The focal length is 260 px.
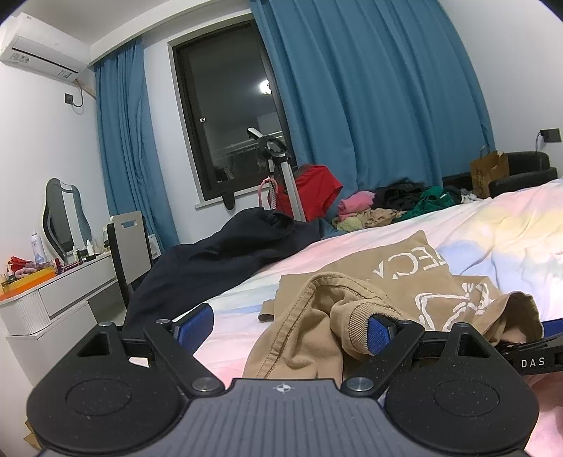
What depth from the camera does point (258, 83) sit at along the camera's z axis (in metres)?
1.702

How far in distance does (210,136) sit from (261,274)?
5.301 ft

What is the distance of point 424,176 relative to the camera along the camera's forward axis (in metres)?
1.582

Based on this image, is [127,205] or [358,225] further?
[127,205]

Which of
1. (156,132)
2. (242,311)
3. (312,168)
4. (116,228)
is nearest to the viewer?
(242,311)

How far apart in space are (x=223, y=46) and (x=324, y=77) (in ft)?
3.009

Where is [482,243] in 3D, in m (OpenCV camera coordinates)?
(0.383, -0.003, 0.404)

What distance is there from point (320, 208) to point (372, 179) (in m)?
0.499

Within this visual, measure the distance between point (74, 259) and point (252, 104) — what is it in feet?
5.373

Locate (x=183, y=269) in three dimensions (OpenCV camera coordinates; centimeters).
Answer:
(-20.6, 5.0, 50.6)

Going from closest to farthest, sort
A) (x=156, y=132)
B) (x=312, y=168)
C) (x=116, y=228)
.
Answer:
(x=116, y=228) → (x=312, y=168) → (x=156, y=132)

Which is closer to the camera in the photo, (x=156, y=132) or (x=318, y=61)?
(x=318, y=61)

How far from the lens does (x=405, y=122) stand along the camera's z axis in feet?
4.938

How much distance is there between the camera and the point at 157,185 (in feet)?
5.628

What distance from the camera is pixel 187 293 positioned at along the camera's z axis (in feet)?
1.598

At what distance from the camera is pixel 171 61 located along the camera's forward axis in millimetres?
1573

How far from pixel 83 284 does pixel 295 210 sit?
1032 mm

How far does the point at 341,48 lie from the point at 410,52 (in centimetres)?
55.0

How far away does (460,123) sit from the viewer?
1484mm

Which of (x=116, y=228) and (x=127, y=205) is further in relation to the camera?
(x=127, y=205)

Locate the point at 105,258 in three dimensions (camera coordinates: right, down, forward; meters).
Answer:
(-0.886, 0.068, 1.077)

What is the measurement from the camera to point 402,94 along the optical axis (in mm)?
1457

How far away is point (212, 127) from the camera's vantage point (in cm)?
179.7
